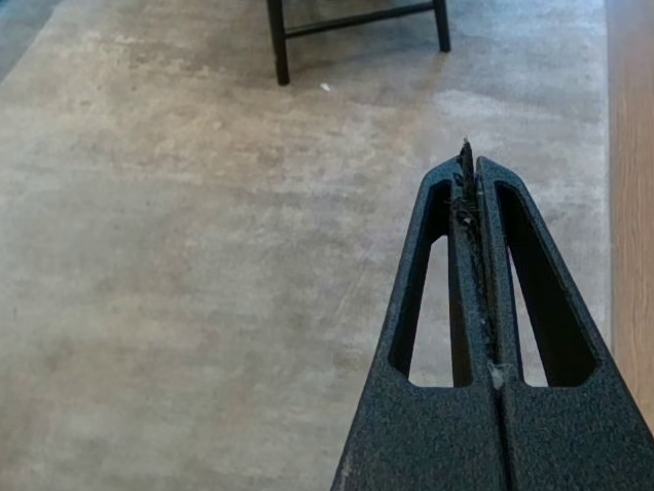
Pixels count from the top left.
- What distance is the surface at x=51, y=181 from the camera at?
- 58.7in
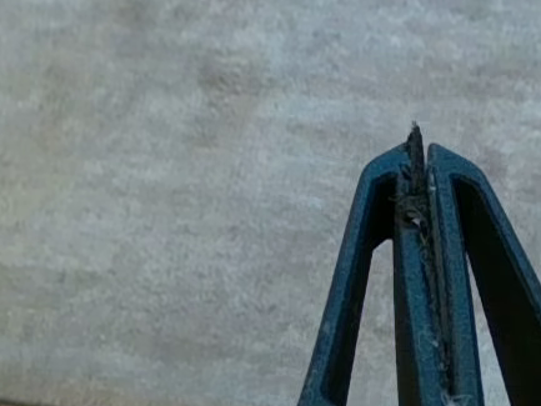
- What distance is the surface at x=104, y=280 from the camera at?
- 29.2in
